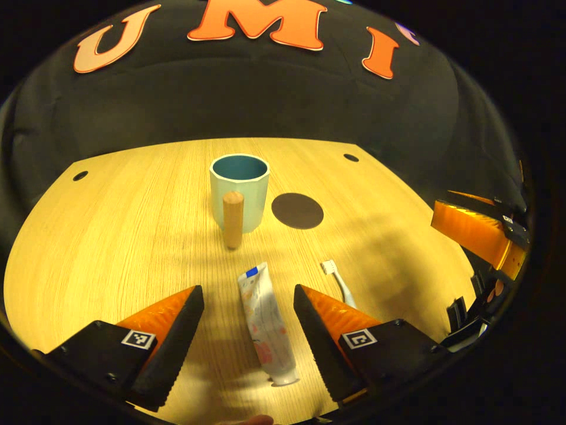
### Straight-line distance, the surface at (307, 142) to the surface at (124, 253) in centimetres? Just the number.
65.7

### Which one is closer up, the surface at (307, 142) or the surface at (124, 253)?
surface at (124, 253)

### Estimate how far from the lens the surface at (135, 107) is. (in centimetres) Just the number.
35.1

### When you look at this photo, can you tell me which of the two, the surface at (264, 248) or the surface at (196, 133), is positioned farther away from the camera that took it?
surface at (196, 133)

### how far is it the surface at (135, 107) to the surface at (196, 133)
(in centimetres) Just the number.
23.3

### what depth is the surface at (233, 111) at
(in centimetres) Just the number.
49.0

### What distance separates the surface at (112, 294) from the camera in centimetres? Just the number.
14.9

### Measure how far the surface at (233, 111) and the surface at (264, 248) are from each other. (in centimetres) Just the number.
48.4

